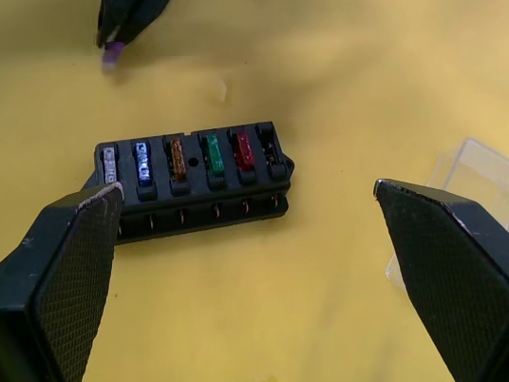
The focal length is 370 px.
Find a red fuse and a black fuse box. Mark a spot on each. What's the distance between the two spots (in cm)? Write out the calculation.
Red fuse: pixel (245, 157), depth ≈ 17.7 cm
Black fuse box: pixel (207, 193), depth ≈ 17.4 cm
Difference across the image ≈ 2.5 cm
Depth difference = 17.7 - 17.4 = 0.3 cm
Total distance = √(difference across the image² + depth difference²) = √(2.5² + 0.3²) = 2.5 cm
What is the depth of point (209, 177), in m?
0.174
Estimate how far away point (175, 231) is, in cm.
17.7
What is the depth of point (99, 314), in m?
0.082
